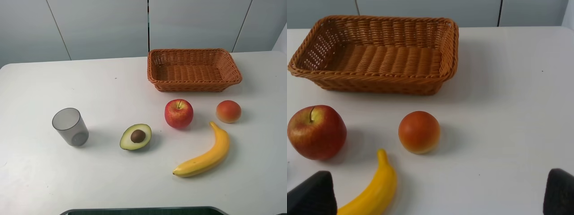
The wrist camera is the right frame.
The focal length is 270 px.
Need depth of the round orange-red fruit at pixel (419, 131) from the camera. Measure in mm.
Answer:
About 402 mm
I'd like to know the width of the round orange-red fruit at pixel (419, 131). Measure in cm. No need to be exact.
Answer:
About 7 cm
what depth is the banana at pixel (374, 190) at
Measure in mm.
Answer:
About 356 mm
